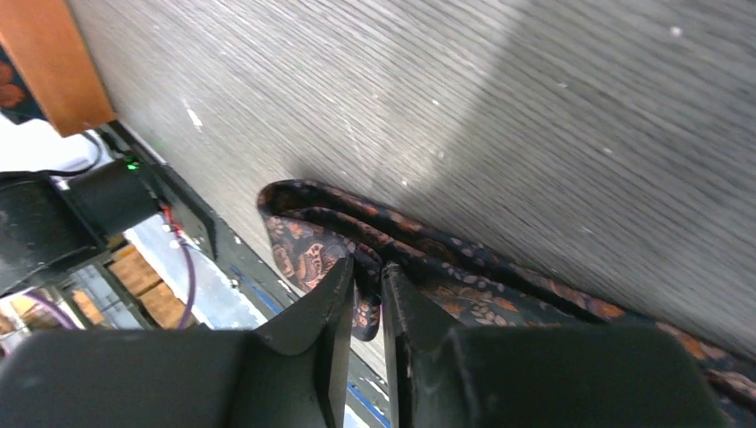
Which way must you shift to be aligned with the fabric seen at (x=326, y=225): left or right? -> Left.
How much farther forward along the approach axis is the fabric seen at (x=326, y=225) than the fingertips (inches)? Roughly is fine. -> About 1 in along the axis.
